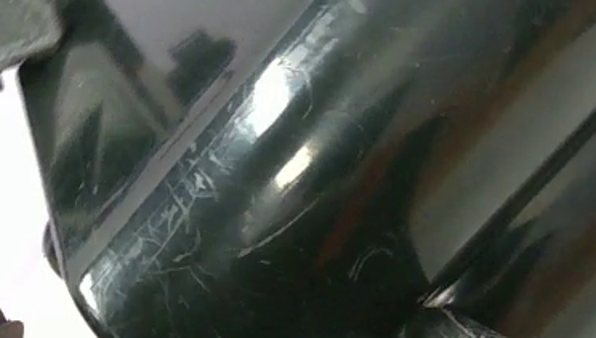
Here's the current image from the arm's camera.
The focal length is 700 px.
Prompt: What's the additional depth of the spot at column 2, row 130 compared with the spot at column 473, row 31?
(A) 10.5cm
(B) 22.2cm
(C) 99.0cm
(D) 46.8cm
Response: D

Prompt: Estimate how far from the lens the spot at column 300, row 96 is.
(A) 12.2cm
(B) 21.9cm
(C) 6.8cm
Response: A

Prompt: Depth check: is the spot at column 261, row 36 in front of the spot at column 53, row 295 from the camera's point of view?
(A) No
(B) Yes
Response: B

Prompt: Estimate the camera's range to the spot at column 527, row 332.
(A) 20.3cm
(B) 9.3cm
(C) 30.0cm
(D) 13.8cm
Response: D

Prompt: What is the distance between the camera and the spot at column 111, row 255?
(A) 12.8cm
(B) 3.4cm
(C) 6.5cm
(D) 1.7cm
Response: A

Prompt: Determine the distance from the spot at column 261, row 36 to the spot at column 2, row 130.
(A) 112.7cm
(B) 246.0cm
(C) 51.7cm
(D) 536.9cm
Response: C

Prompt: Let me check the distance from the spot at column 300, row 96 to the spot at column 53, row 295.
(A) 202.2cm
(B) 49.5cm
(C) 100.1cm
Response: B

